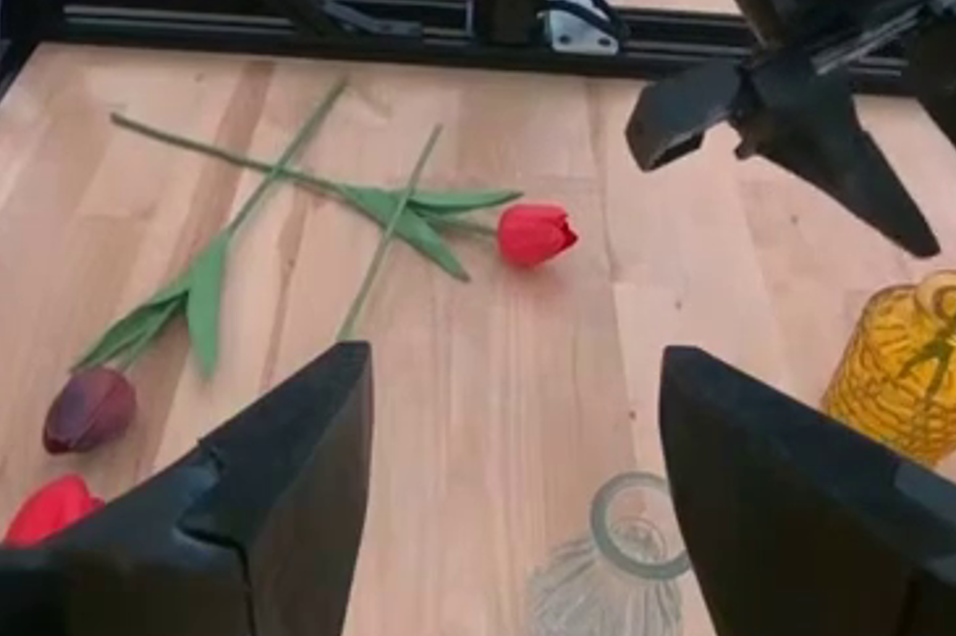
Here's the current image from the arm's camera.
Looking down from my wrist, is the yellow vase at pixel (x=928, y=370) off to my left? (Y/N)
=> N
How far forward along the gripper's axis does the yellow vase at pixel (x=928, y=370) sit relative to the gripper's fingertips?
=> About 0.234 m
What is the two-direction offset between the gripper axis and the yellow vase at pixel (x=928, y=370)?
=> 0.205 m right / 0.136 m down
